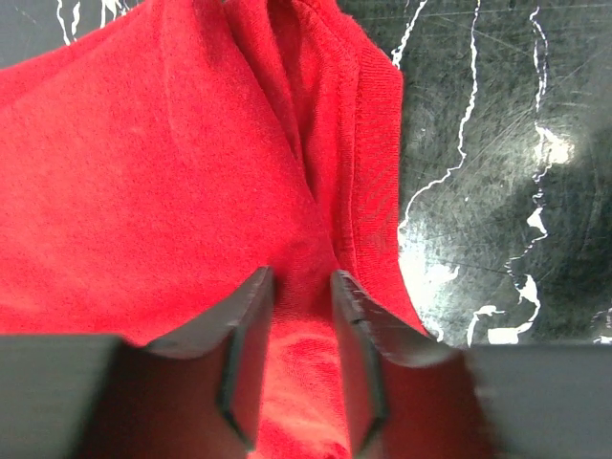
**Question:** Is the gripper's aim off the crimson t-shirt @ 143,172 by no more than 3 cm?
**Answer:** no

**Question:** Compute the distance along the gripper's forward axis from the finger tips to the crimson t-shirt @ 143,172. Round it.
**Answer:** Around 0.04 m to go.

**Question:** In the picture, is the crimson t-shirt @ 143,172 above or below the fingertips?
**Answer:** In the picture, the crimson t-shirt @ 143,172 is above the fingertips.

